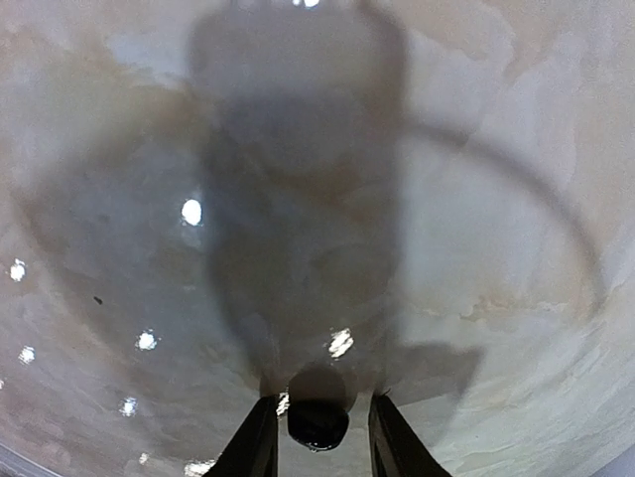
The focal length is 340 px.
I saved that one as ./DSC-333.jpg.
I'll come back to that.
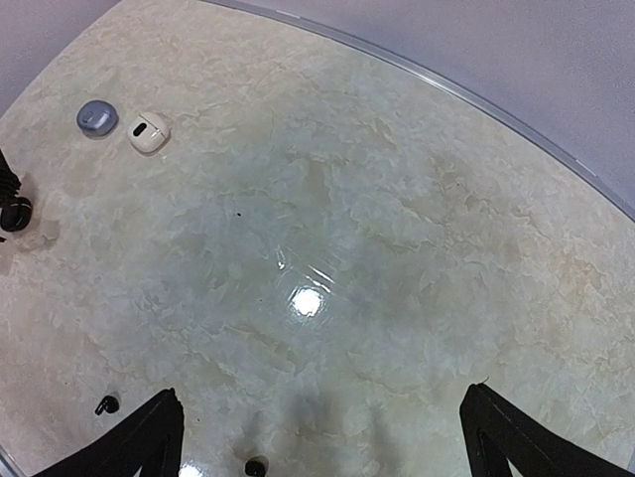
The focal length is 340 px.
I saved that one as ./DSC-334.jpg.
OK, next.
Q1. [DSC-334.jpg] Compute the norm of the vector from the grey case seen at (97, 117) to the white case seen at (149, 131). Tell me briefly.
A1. Looks like 9.2 cm.

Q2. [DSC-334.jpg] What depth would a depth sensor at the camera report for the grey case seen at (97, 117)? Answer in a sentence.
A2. The camera is 34.8 cm from the grey case seen at (97, 117).

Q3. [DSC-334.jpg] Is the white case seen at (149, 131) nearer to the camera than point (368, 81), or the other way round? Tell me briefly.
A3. the white case seen at (149, 131)

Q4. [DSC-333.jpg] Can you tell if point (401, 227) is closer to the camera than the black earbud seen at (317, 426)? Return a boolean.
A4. true

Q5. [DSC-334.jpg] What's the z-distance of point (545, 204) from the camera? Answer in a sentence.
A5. It's about 35.5 cm away.

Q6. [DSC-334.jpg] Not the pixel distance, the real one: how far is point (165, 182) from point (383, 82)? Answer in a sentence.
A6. The distance is about 29.5 cm.

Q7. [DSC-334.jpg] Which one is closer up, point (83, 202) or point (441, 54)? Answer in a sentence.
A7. Point (83, 202) sits closer.

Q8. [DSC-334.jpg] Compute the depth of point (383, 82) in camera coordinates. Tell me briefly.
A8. Around 40.3 cm.

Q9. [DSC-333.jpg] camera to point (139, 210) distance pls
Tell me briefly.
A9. 6.0 cm, roughly.

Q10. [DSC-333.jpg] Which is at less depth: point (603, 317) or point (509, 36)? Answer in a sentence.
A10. It looks like point (509, 36) is nearer.

